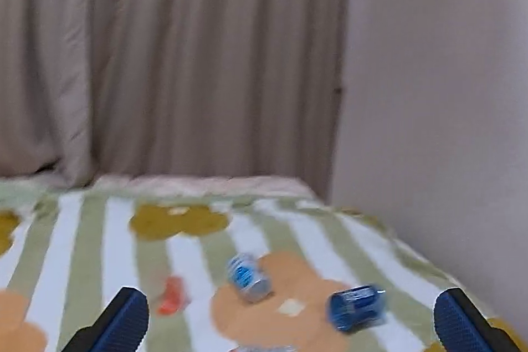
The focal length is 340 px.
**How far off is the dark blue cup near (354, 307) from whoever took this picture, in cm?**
Somewhere near 49.4 centimetres.

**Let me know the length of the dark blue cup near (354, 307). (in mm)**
It comes to about 94 millimetres.

